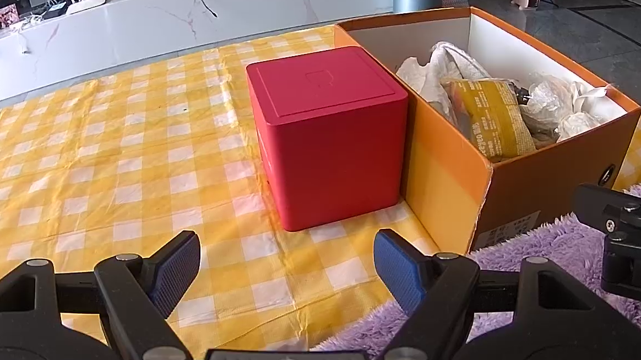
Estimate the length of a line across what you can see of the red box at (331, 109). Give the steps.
True span: about 15.8 cm
Opposite edges: (321, 51), (350, 216)
Span in the image = sqrt((350 - 321)^2 + (216 - 51)^2) = 168 px
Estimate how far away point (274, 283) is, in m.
0.322
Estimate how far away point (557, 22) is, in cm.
186.9
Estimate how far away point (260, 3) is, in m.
1.834
